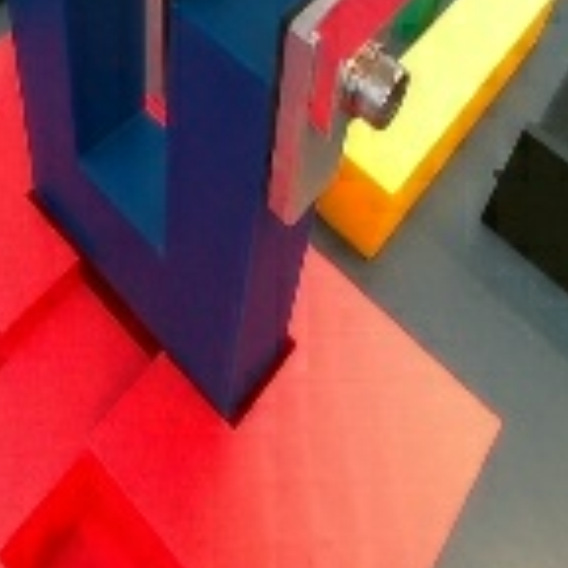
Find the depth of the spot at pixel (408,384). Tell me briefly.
It's roughly 8.5 inches from the lens.
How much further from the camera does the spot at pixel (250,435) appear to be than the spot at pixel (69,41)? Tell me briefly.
Roughly 1.0 inches.
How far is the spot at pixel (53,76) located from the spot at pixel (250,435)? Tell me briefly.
That's roughly 4.1 inches.
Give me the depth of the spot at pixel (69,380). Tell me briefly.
The camera is 7.9 inches from the spot at pixel (69,380).
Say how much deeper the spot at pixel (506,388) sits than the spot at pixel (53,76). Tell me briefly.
Roughly 4.3 inches farther from the camera.
